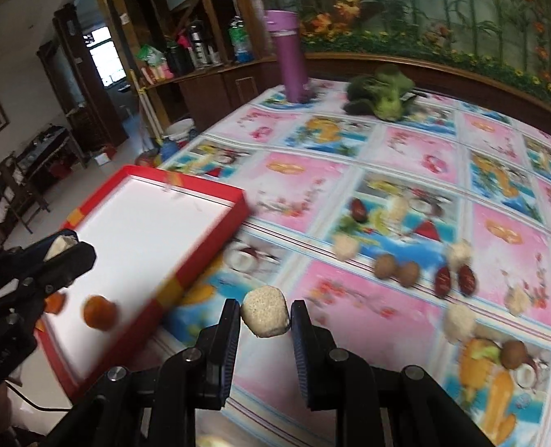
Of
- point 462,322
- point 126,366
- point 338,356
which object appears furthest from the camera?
point 126,366

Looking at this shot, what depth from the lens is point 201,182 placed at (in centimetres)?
27.9

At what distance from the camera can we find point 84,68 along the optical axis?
7.065 ft

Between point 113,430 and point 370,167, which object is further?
point 370,167

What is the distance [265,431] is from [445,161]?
369mm

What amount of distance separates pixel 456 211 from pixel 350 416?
26.2cm

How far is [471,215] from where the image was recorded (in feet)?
0.712

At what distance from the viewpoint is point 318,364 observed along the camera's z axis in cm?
7.3

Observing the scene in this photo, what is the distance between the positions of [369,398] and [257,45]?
5.237ft

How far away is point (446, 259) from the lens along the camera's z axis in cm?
19.0

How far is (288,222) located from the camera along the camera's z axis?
0.258 m

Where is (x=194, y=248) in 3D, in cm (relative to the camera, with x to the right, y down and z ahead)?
(-6.8, 2.1, 20.7)

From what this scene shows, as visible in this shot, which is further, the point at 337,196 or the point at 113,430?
the point at 337,196

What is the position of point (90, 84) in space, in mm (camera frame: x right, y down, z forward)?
(-2446, -1946, 2336)

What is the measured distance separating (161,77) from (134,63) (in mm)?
384

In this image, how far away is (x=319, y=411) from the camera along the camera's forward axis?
0.421 feet

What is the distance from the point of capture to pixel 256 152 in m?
0.374

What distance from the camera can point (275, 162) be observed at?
1.128ft

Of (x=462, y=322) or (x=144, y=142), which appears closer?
(x=462, y=322)

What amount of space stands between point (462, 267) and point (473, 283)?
0.060 feet

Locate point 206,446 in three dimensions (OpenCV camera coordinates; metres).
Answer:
(-0.045, 0.148, 0.115)

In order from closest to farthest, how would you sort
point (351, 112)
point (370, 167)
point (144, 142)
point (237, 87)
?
point (370, 167)
point (351, 112)
point (237, 87)
point (144, 142)

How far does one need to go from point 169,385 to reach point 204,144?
1.354ft
